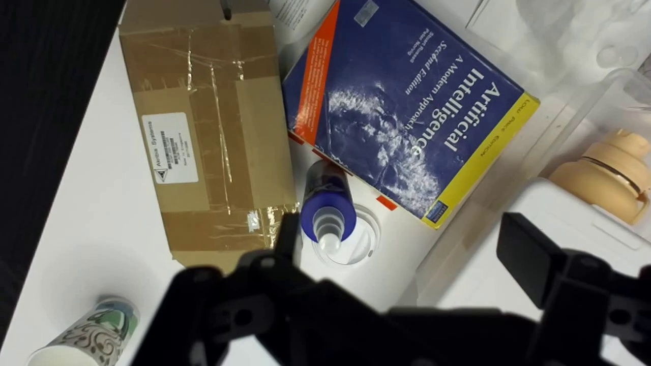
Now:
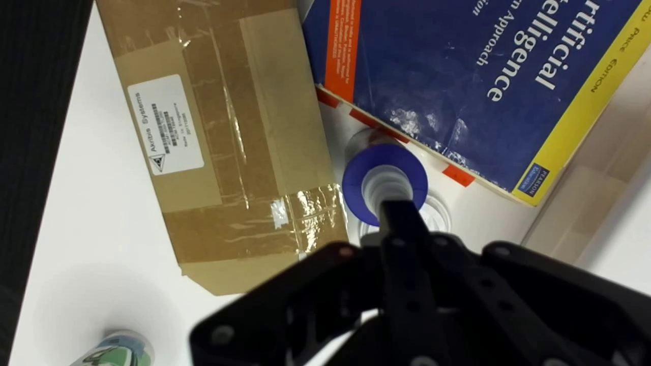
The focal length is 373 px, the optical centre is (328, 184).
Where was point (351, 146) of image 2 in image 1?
[311, 172]
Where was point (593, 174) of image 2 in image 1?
[480, 209]
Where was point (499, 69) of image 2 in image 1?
[420, 133]
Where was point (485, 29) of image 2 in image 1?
[413, 105]
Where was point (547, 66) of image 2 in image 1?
[453, 135]
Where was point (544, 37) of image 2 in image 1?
[452, 115]
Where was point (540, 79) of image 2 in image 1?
[447, 143]
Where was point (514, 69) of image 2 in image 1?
[430, 134]
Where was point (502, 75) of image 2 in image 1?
[422, 137]
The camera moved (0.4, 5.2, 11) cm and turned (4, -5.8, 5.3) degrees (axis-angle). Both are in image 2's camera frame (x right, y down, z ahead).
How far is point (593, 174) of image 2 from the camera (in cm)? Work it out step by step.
In image 1: (480, 209)
Lens distortion: small
Corrected for the turn = (480, 209) rotated by (-4, 5.8, -5.3) degrees = (530, 220)
Disparity in x = 530 - 593 = -63 px
Pixels from centre = 530 - 328 = 202 px
Depth = (focal length * move right - pixels from centre * move ahead) / disparity = (373 * 0.4 - 202 * 11) / (-63) = (149.2 - 2222) / (-63) = -2072.8 / (-63) = 32.9 cm
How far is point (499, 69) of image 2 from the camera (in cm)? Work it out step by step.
In image 1: (420, 133)
Lens distortion: small
Corrected for the turn = (420, 133) rotated by (-4, 5.8, -5.3) degrees = (456, 148)
Disparity in y = 148 - 69 = 79 px
Pixels from centre = 148 - 184 = -36 px
Depth = (focal length * move down - pixels from centre * move ahead) / disparity = (373 * 5.2 - (-36) * 11) / 79 = (1939.6 - (-396)) / 79 = 2335.6 / 79 = 29.6 cm
